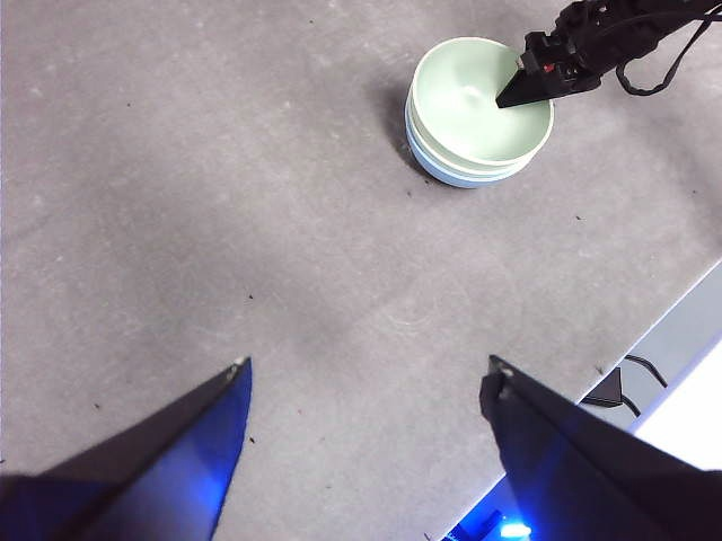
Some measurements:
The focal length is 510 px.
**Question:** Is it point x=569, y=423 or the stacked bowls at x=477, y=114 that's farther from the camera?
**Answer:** the stacked bowls at x=477, y=114

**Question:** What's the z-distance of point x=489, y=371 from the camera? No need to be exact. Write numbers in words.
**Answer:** five inches

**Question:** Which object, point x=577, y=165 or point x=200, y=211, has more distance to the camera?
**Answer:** point x=577, y=165

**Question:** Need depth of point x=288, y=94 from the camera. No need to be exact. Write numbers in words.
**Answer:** twenty-two inches

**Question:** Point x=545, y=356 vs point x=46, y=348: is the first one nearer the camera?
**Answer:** no

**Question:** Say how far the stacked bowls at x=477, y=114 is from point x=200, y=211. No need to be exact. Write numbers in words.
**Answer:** twelve inches

